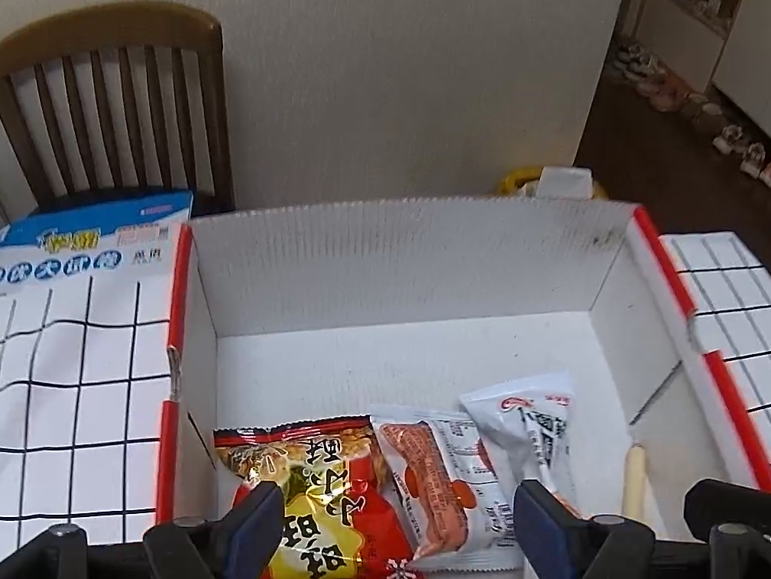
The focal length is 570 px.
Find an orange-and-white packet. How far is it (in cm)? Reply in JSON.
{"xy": [445, 489], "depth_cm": 27.9}
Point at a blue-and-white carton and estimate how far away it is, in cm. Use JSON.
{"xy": [85, 252], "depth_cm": 81.0}
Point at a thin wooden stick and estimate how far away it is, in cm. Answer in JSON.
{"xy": [633, 478], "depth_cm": 33.2}
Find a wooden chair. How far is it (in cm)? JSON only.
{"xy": [116, 99], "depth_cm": 83.9}
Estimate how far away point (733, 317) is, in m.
0.431
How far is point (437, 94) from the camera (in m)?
1.045
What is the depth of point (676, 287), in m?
0.299
